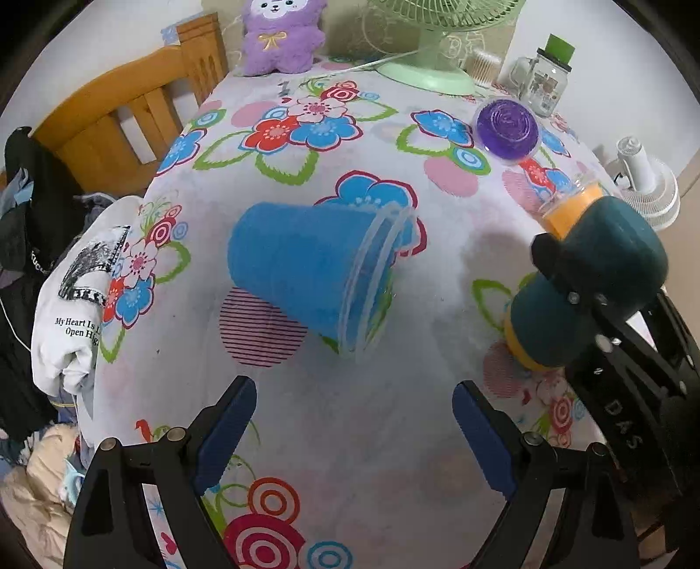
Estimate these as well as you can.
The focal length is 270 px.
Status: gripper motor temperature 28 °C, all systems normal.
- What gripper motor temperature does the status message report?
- The gripper motor temperature is reported as 28 °C.
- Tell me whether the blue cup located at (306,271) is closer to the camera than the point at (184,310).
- yes
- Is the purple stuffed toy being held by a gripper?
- No, it isn't.
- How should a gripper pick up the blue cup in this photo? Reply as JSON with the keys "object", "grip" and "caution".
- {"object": "blue cup", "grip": "close gently around the sides of the body", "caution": "avoid squeezing hard, and keep it from rolling as it is lying on its side"}
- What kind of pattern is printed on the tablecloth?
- Colourful flowers and circles
